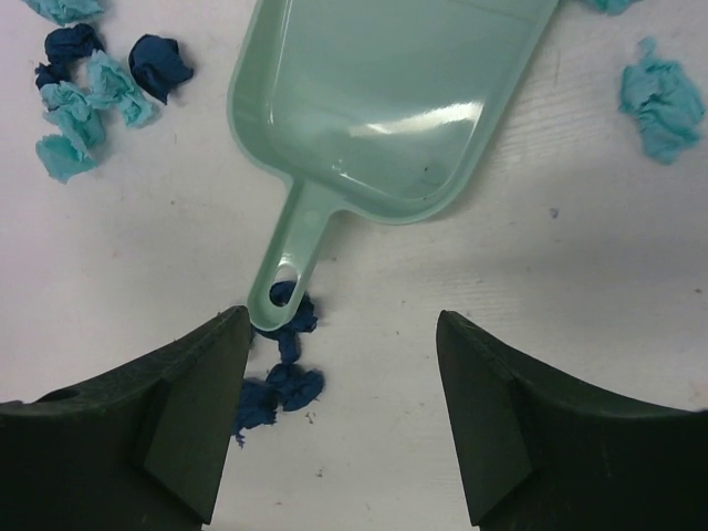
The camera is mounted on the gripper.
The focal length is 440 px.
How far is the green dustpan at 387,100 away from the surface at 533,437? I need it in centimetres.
They're about 19.6 centimetres apart.
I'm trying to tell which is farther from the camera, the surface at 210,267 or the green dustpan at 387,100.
The more distant is the surface at 210,267.
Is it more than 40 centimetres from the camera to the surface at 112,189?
Nope
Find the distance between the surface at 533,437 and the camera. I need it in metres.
Looks like 0.073 metres.
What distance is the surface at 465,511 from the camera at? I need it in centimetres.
26.5 centimetres from the camera.
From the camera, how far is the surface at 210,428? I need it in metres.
Around 0.110 metres.
